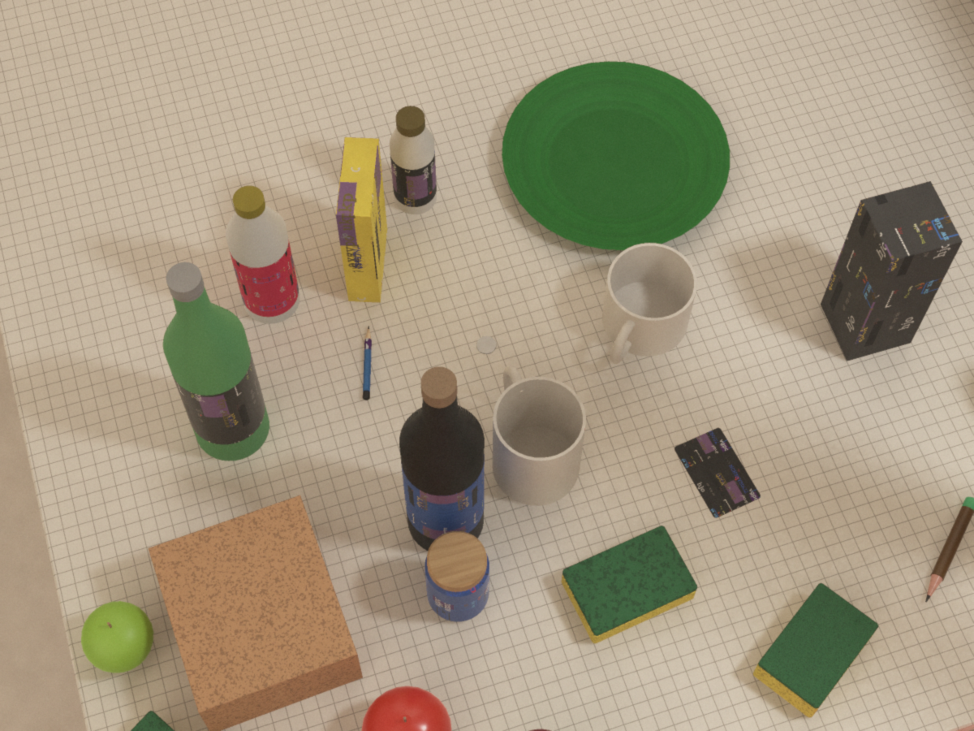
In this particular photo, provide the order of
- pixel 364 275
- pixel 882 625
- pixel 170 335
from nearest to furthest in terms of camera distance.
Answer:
1. pixel 170 335
2. pixel 882 625
3. pixel 364 275

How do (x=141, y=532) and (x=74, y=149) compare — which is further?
(x=74, y=149)

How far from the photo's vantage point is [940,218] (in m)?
1.50

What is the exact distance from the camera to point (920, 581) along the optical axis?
1.55m

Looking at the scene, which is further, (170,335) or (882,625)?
(882,625)

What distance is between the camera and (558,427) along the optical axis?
5.274ft

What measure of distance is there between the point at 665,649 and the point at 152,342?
61.8 centimetres

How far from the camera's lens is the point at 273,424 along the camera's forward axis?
1.63 meters

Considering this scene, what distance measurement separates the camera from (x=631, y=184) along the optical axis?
5.766 feet

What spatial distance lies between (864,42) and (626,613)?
30.29 inches

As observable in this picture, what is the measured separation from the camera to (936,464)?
1.61 m

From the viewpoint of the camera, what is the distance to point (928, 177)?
1.77 meters

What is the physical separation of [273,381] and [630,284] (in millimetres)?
391

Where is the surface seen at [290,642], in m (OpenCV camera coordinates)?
(-0.178, 0.250, 1.441)

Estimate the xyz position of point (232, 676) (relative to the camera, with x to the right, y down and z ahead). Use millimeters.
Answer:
(-228, 279, 1427)

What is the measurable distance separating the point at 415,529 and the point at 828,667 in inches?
16.10

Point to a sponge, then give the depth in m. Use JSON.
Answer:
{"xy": [628, 584], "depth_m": 1.516}

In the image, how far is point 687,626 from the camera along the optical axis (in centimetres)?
152.9

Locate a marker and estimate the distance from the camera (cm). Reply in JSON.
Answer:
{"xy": [951, 545], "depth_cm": 155.5}
